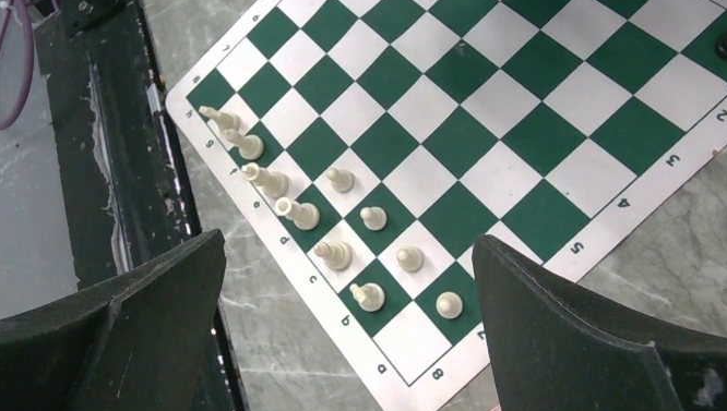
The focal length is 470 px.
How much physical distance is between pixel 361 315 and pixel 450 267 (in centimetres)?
6.6

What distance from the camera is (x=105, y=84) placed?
0.442 meters

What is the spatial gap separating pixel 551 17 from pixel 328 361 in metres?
0.273

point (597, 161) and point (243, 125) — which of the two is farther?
point (243, 125)

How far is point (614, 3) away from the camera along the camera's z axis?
11.79 inches

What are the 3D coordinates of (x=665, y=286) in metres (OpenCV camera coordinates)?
(0.165, 0.044, 0.259)

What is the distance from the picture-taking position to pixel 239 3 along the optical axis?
41.1cm

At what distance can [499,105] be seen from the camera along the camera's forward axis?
0.310 m

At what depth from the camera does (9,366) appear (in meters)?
0.061

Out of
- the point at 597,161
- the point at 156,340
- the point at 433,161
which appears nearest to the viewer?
the point at 156,340

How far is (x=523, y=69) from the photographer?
1.020ft

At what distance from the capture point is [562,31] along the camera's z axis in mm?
307

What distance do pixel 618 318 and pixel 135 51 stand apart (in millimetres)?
471

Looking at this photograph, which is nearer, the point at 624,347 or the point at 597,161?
the point at 624,347

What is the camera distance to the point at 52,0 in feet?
1.609

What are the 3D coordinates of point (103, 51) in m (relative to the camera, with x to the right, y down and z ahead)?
(-0.254, -0.150, 0.453)

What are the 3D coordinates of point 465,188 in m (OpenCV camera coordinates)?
(0.066, -0.011, 0.307)

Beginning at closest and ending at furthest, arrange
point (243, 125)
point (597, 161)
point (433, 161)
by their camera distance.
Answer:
point (597, 161) → point (433, 161) → point (243, 125)

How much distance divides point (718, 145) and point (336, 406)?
0.901 feet

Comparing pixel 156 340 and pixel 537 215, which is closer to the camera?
pixel 156 340

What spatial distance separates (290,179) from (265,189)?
2.2 cm

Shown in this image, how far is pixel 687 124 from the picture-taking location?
0.889 ft

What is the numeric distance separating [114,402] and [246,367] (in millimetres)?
261
